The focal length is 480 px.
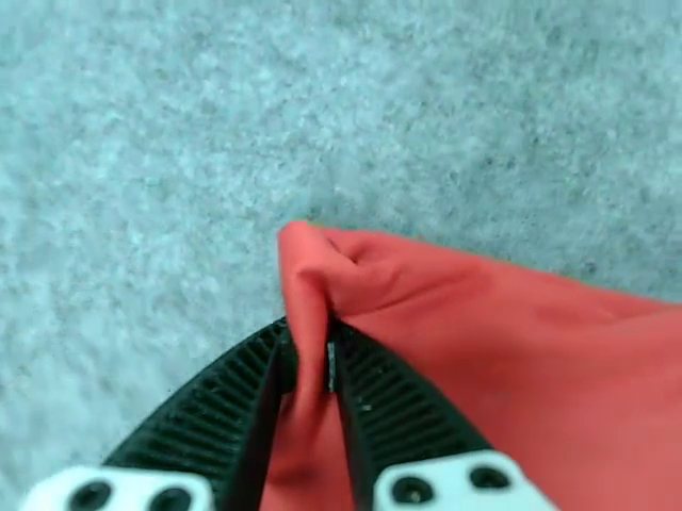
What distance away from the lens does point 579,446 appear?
141 millimetres

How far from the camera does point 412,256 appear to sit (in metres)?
0.118

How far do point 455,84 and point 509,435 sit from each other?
0.095 m

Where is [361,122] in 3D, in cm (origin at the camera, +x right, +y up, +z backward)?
(0.8, 3.0, -11.3)

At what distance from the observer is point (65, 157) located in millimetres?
107

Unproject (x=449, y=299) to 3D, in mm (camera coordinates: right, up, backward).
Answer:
(31, -13, -123)

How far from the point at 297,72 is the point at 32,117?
5.8 cm

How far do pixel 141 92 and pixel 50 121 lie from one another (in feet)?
0.067

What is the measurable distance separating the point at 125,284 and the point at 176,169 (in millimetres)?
30

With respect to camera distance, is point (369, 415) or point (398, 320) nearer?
point (369, 415)

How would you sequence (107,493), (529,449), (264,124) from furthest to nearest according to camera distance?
(529,449), (264,124), (107,493)

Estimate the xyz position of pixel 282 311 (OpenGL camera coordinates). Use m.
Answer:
(-0.011, -0.015, -0.120)

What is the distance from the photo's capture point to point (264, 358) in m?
0.110

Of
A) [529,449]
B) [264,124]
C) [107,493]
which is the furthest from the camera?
[529,449]

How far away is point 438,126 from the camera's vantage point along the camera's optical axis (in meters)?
0.116

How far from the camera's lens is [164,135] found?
10.9 cm

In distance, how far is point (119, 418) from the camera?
0.401 feet

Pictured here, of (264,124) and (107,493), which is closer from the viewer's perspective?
(107,493)

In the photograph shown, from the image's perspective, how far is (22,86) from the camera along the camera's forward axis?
0.103 metres

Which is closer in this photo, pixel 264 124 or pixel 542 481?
pixel 264 124

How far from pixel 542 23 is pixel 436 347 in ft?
0.268

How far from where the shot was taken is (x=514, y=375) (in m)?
0.129

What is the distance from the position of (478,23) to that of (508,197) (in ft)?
0.136
